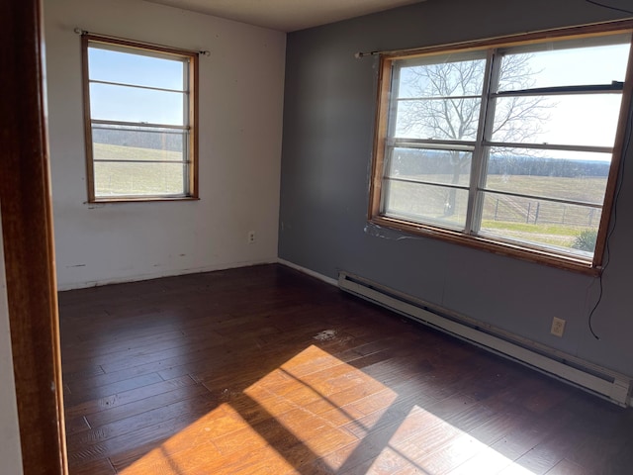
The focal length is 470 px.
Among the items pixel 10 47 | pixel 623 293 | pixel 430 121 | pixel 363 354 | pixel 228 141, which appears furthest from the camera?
pixel 228 141

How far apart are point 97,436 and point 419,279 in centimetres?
242

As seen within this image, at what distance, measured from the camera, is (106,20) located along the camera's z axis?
12.0ft

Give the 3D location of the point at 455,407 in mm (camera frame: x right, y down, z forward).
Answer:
(722, 882, 2449)

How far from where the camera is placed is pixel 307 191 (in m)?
4.64

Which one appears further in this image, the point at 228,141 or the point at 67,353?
the point at 228,141

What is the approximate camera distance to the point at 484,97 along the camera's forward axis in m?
3.14

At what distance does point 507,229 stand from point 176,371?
7.41ft

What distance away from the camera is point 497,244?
122 inches

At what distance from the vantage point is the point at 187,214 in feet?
14.5

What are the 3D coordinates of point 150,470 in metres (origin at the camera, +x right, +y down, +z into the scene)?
(-0.66, 0.93, 1.88)

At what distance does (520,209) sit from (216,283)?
2.63 meters

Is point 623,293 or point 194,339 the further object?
point 194,339

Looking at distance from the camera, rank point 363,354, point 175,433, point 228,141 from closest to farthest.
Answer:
point 175,433 < point 363,354 < point 228,141

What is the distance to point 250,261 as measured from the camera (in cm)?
496

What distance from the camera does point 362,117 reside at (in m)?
3.97

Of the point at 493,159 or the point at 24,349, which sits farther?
the point at 493,159

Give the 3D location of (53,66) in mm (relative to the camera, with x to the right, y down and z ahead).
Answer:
(-1953, -1269, 3506)

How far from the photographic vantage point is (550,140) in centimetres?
284

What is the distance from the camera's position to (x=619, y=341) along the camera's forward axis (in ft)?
8.45

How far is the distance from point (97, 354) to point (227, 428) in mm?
1124

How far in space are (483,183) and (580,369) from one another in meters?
1.30

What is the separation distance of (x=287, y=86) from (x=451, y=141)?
2025mm
